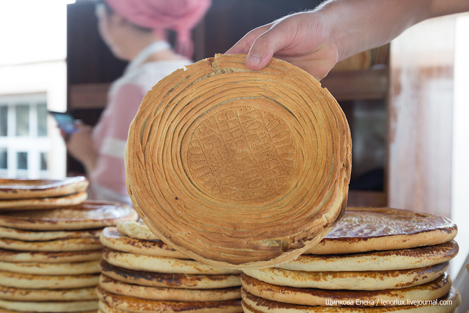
Find the real distance, not the image one, between the round flatbread at 239,162 and the pale flatbread at 345,295. A rough figure will do. Answer: Around 20 centimeters.
How much is the width of the round flatbread at 239,162? A rough figure will do. Answer: I'd say 25 centimeters.
How long does the pale flatbread at 345,295 measure from end to end? A rough figure will do. Answer: I'd say 24 centimeters.
